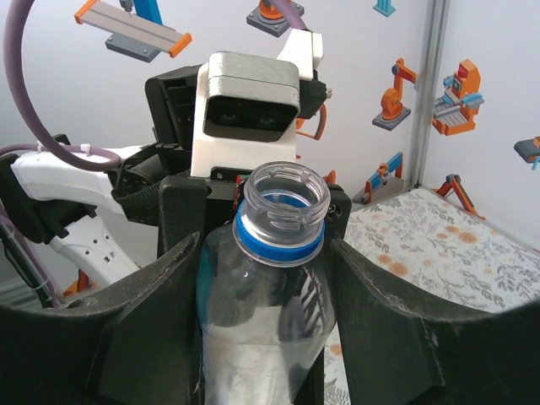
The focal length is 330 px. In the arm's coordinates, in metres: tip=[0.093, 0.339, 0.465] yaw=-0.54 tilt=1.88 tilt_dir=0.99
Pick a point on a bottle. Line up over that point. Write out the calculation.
Bottle: at (263, 287)
Going straight down, the gripper lands: below the image
Error right in the image ≈ 0.001 m
Error up in the image ≈ -0.039 m, after correcting for the viewing angle (in raw pixels, the point is above the landing spot)
Image right, in the arm's axes = (cos(yaw), sin(yaw)) = (cos(-0.54), sin(-0.54)) = (0.858, -0.514)
Image up, in the arm's axes = (-sin(yaw), cos(yaw)) = (0.514, 0.858)
Move = error right × image right + error up × image up = 0.001 × (0.858, -0.514) + (-0.039) × (0.514, 0.858) = (-0.019, -0.034) m
Target = tip + move = (0.093, 0.339) + (-0.019, -0.034) = (0.074, 0.305) m
Length of the move = √((-0.019)² + (-0.034)²) = 0.039 m
Lined up before moving (within 0.02 m)? 0.039 ≥ 0.02, so no
